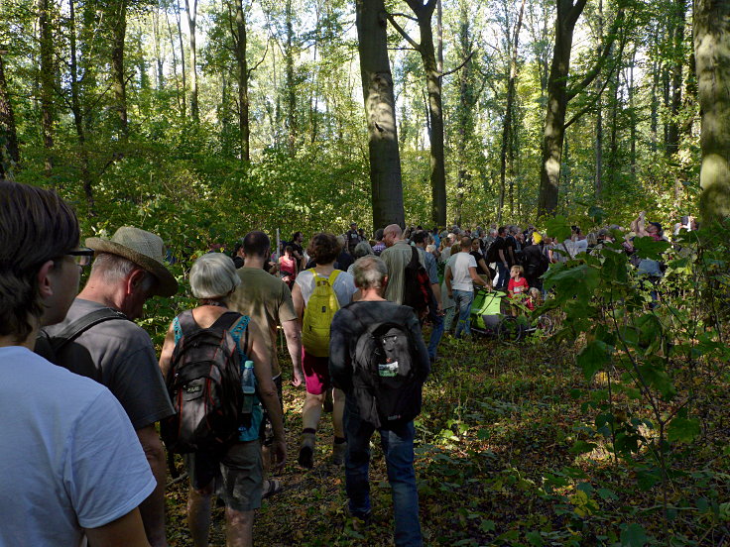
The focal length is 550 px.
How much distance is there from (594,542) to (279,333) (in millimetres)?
7156

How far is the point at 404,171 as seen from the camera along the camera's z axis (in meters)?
43.8

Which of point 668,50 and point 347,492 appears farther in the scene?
point 668,50

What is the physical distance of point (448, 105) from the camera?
52.4m

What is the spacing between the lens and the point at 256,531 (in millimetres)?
3973

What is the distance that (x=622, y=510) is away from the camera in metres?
3.84

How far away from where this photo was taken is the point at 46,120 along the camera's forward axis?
13469mm

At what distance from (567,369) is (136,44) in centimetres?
2186

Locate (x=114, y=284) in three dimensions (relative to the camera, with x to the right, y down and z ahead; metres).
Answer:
(-1.01, 0.05, 2.21)

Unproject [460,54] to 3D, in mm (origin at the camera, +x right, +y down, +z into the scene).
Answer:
(6104, -13948, 35094)

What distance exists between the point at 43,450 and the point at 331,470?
4.19 m

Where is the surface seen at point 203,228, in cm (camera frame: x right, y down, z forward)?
(-174, -49, 595)

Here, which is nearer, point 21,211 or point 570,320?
point 21,211

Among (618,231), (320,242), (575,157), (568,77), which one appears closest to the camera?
(618,231)

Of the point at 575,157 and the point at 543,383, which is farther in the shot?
the point at 575,157

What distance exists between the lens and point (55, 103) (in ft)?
39.6

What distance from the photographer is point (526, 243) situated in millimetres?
17219

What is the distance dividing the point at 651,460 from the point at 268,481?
115 inches

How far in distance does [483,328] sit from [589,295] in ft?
23.3

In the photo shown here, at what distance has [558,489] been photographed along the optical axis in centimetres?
429

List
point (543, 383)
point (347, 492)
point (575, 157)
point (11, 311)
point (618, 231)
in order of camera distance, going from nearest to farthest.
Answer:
1. point (11, 311)
2. point (618, 231)
3. point (347, 492)
4. point (543, 383)
5. point (575, 157)

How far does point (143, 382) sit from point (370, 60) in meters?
8.48

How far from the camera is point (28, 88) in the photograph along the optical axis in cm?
1284
